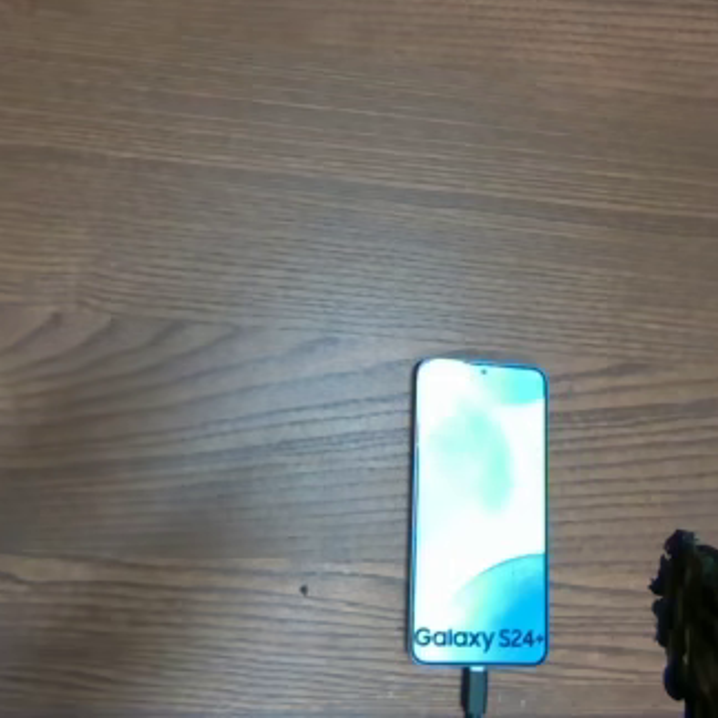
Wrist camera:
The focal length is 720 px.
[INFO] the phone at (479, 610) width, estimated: 2.9in
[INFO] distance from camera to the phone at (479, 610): 14.6in
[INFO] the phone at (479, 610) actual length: 6.1in
